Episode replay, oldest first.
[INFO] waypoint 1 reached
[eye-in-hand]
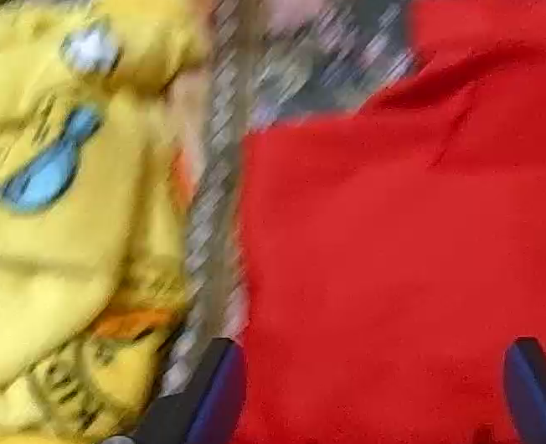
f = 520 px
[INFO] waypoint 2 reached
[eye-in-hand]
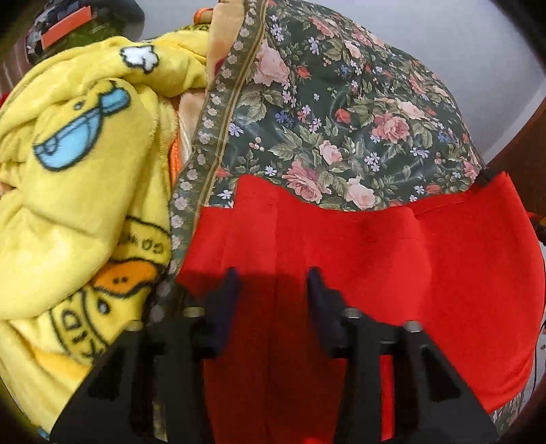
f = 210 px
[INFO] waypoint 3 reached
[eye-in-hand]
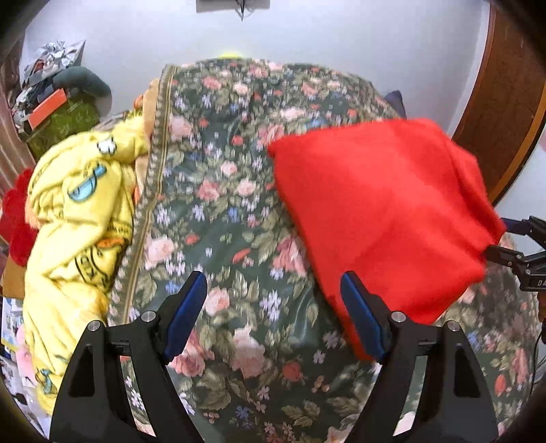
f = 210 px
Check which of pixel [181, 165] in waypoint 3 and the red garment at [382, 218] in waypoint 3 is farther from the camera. I'd go with pixel [181, 165] in waypoint 3.
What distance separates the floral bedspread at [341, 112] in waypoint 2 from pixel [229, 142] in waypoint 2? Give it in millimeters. approx 171 millimetres
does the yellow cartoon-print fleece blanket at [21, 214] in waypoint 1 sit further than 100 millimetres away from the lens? yes
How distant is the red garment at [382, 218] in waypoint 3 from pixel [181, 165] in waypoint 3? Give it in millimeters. About 365 millimetres.
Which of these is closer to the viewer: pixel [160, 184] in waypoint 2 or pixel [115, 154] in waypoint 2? The nearer one is pixel [115, 154] in waypoint 2.
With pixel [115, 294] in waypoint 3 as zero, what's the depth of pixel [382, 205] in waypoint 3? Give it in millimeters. I'd say -55 millimetres.
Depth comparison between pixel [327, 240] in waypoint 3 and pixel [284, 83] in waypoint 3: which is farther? That would be pixel [284, 83] in waypoint 3.
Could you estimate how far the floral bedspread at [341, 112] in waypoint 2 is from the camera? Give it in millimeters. It's 264 millimetres away.
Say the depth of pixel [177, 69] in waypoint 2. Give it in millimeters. The camera is 152 millimetres from pixel [177, 69] in waypoint 2.
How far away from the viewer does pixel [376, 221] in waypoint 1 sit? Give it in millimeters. Approximately 284 millimetres.
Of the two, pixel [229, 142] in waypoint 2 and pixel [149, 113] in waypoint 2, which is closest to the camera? That's pixel [149, 113] in waypoint 2.
